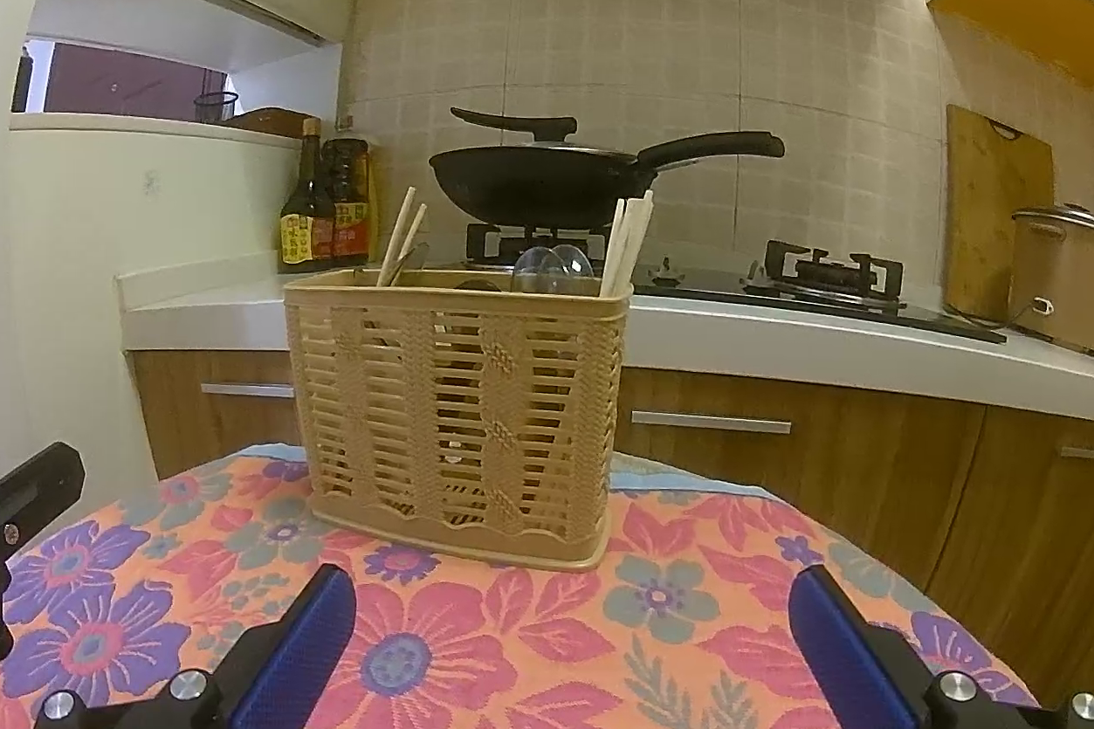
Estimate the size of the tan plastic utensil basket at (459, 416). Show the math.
Physical size ≈ 16.3 cm
Edge pixels: (433, 549), (459, 271)
Size in pixels = √((459 − 433)² + (549 − 271)²) = 279 px
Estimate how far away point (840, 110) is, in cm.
83.9
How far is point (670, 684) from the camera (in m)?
0.21
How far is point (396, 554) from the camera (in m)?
0.29
